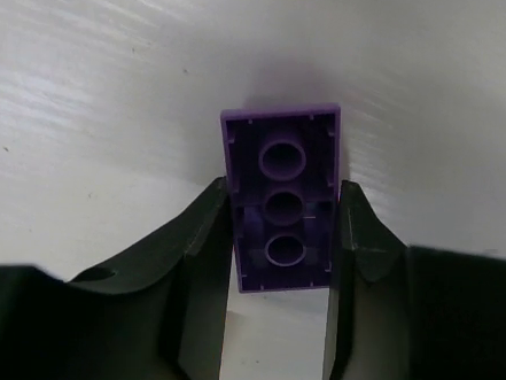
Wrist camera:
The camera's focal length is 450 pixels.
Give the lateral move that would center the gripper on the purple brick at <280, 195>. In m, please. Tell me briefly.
My estimate is 0.004 m right.
